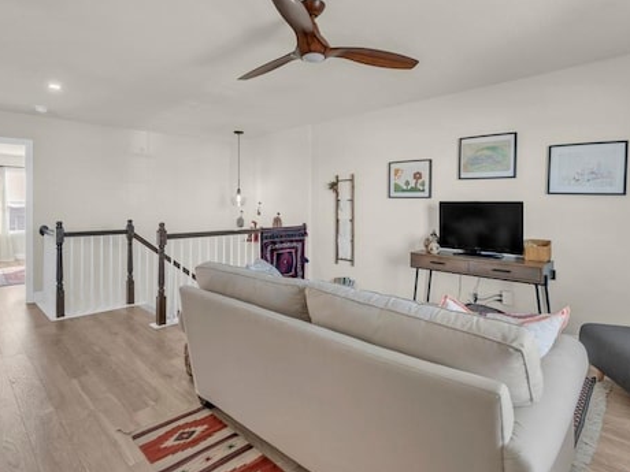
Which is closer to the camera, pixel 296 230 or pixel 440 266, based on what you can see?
pixel 440 266

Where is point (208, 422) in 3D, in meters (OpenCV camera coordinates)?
(-0.62, 1.08, 2.19)

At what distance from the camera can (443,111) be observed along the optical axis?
407 centimetres

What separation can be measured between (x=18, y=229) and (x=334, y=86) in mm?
8107

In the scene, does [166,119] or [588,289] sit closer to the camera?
[588,289]

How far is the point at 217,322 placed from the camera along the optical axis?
200 centimetres

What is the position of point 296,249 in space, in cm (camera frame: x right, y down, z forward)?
(-28, 19, 544)

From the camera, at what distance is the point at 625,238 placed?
306 cm

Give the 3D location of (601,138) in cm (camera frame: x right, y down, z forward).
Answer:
(242, -83, 312)

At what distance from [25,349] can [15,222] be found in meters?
6.44

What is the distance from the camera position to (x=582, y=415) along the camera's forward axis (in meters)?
2.16

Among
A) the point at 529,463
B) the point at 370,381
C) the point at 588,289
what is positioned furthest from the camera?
the point at 588,289

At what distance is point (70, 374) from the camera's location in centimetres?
273

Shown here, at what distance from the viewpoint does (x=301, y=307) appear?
1.73 meters

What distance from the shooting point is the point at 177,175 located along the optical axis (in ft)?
19.7

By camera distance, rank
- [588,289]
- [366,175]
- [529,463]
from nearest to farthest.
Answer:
[529,463], [588,289], [366,175]

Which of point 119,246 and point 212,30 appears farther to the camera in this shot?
point 119,246

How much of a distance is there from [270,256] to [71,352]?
2.52 m

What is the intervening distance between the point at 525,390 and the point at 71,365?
121 inches

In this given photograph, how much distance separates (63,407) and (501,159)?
13.5ft

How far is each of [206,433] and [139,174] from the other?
14.9 ft

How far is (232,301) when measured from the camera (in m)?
1.92

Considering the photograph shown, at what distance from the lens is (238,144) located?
6622 mm
